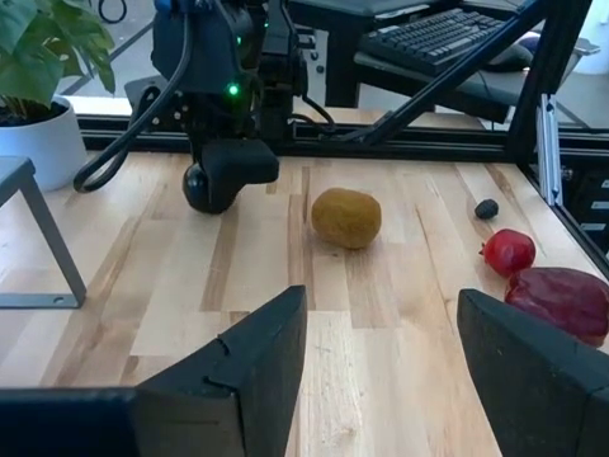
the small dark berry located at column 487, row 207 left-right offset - Right 157 mm
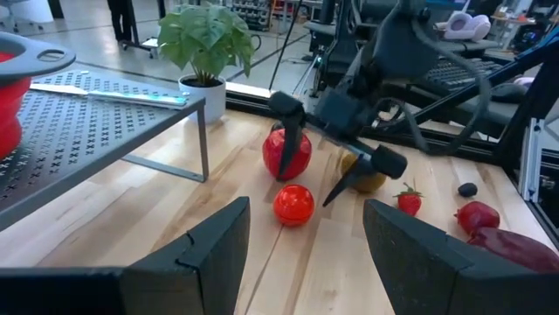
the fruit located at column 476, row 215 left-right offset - Right 249 mm
